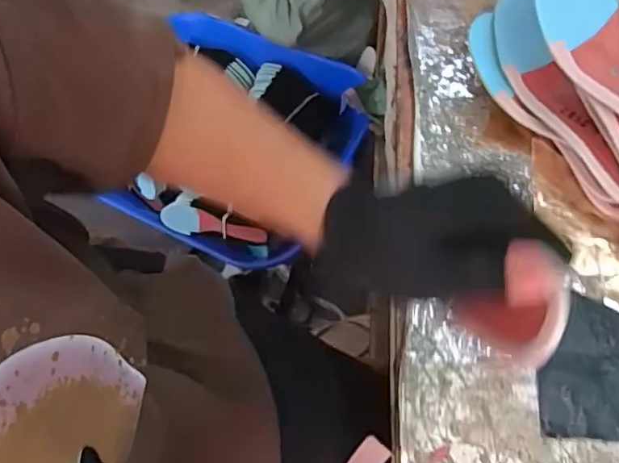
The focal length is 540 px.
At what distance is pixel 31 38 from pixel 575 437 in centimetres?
39.4

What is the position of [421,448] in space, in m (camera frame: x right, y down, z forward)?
(0.076, 0.144, 0.356)

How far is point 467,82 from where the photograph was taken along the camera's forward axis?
481mm

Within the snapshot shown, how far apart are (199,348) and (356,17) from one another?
36.27 inches

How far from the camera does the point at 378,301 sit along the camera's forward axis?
99.1cm

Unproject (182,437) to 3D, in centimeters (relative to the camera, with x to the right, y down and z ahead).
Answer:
(-8.5, 14.0, 37.6)

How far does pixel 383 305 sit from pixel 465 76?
21.79 inches

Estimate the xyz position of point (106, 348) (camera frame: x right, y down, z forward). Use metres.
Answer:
(-0.115, 0.066, 0.317)

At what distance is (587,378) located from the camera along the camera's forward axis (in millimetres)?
365

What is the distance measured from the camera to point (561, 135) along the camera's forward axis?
0.419 metres

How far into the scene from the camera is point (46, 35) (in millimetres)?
263

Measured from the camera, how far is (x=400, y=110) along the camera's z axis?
47.6cm

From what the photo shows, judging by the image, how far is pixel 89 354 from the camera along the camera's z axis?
0.980 ft

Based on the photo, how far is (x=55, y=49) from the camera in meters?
0.268

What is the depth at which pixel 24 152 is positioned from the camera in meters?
0.261

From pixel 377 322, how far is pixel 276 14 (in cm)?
70.5
